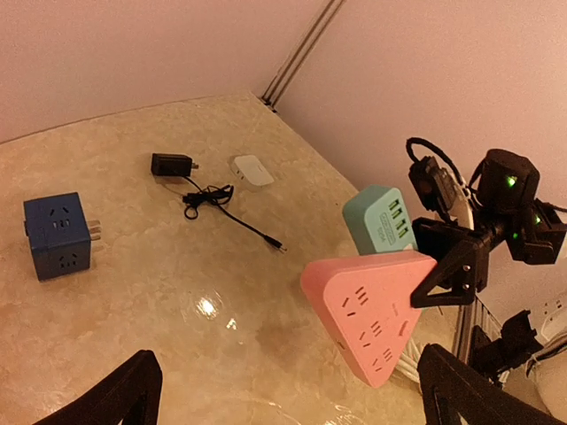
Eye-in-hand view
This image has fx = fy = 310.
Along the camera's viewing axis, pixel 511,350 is 44 cm out.
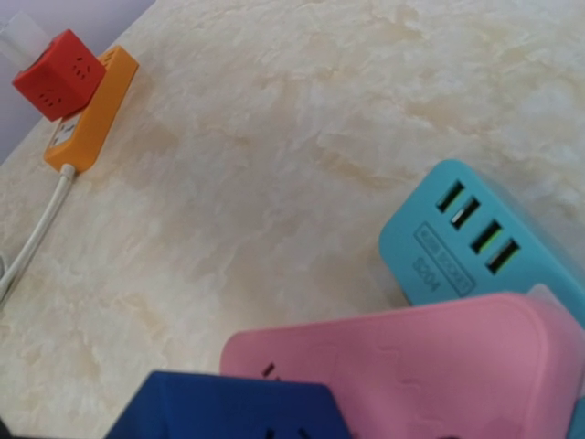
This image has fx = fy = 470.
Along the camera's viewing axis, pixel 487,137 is 22 cm out.
